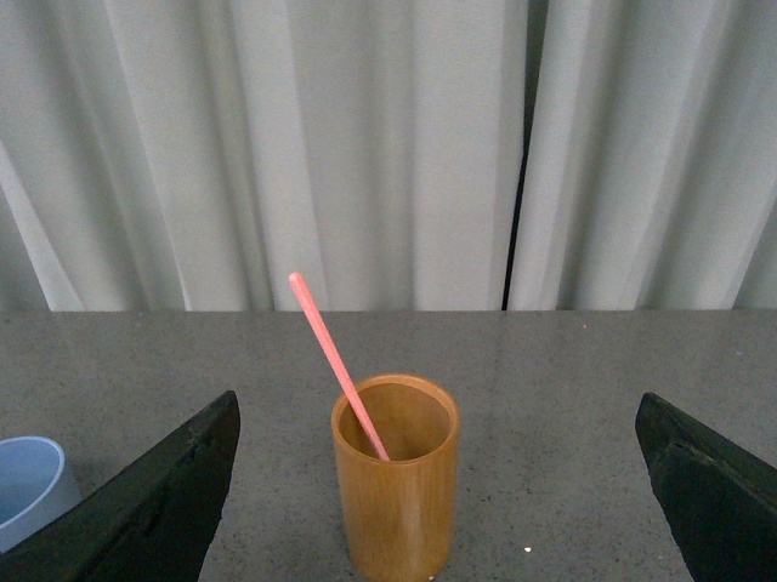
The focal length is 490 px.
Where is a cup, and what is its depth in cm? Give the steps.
Pixel: (397, 502)
Opposite edges: (338, 477), (455, 477)
Size in pixels = 455 − 338 = 117 px
Actual size ≈ 7.5 cm
Depth = focal length × actual size ÷ size in pixels = 490 × 7.5 ÷ 117 = 31.4 cm
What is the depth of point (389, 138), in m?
0.583
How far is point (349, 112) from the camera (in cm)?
54.1
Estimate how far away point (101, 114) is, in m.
0.581
